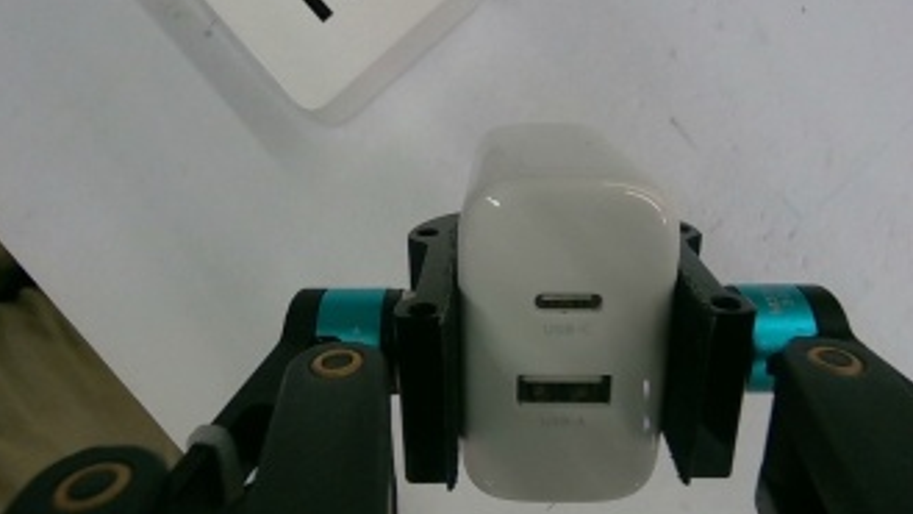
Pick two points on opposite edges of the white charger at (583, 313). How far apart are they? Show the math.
Real span ≈ 2.9 cm
Edges: (464, 313), (670, 313)
Apparent span = 670 − 464 = 206 px
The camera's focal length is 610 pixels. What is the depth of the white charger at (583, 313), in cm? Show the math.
Distance from the camera = focal length × real span / apparent span = 610 × 2.9 / 206 = 8.6 cm
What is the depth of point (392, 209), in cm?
24.1
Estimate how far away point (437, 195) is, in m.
0.24
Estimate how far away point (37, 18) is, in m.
0.24
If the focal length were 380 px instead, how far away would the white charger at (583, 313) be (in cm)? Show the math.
Distance from the camera = focal length × real span / apparent span = 380 × 2.9 / 206 = 5.3 cm
